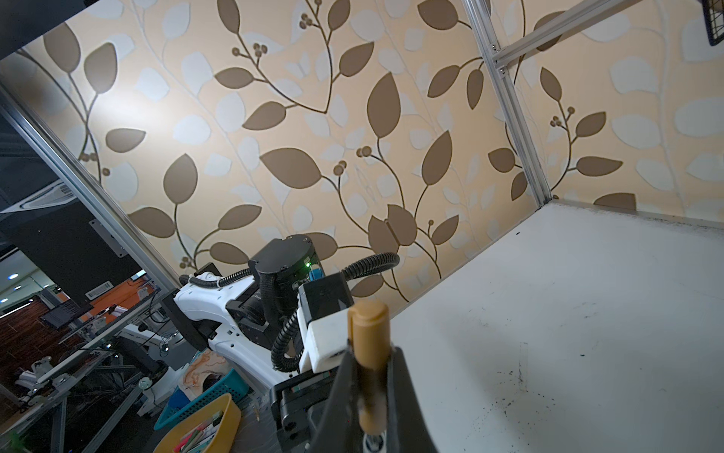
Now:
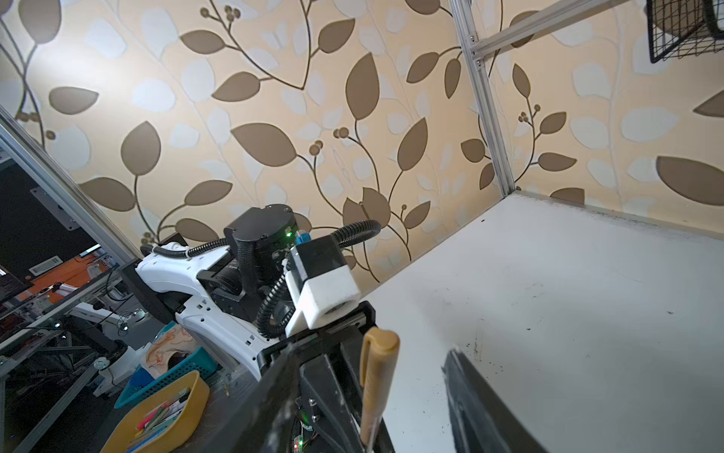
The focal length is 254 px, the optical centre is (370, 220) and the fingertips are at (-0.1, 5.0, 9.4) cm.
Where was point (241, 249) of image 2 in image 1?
[262, 281]
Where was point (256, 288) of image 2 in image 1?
[277, 318]
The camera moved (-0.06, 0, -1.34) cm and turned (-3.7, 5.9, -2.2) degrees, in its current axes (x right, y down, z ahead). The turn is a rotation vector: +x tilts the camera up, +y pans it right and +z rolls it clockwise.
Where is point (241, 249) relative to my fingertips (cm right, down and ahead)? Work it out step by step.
Same point in image 1: (262, 281)
Lens distortion: small, but non-square pixels can throw off triangulation
Depth by eye: about 23.1 cm
Right of the camera: about -11.9 cm
Down from the camera: about 2.5 cm
Offset = (right, down, depth) - fingertips = (-11.9, 2.5, 23.1) - (-0.1, 5.0, 9.4) = (-11.8, -2.5, 13.7) cm
Would the fingertips close on that exact spot? no
